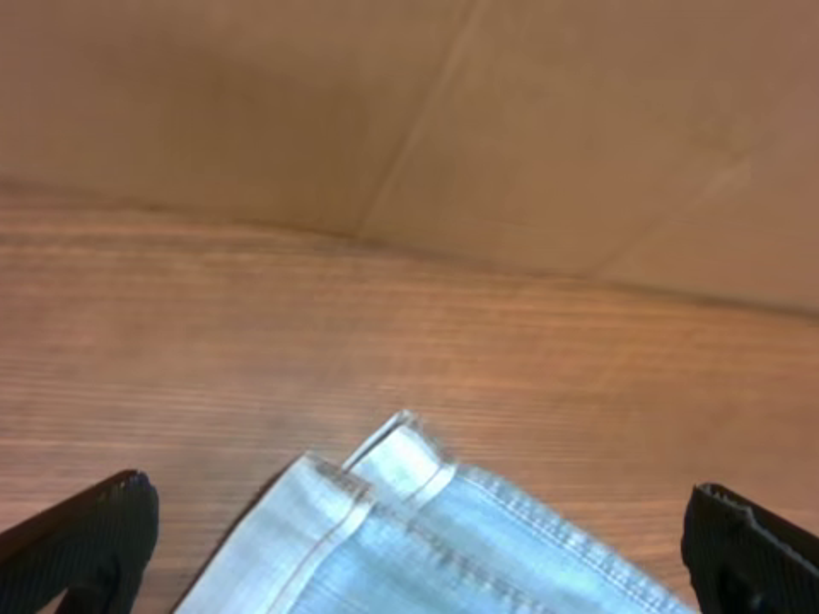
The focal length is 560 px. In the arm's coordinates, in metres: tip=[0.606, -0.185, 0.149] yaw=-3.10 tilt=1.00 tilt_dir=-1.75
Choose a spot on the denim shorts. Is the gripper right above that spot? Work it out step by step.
Denim shorts: at (394, 534)
Going straight down, the gripper lands at: (300, 568)
Offset right in the image ≈ 0.040 m
Offset up in the image ≈ 0.014 m
Image right, in the arm's axes = (cos(yaw), sin(yaw)) = (cos(-3.10), sin(-3.10)) = (-0.999, -0.042)
Image up, in the arm's axes = (-sin(yaw), cos(yaw)) = (0.042, -0.999)
Move = offset right × image right + offset up × image up = 0.040 × (-0.999, -0.042) + 0.014 × (0.042, -0.999) = (-0.039, -0.016) m
New position = tip + move = (0.606, -0.185) + (-0.039, -0.016) = (0.567, -0.201) m
Distance to move = √((-0.039)² + (-0.016)²) = 0.042 m
Lined up (within 0.02 m)? 0.042 ≥ 0.02, so no
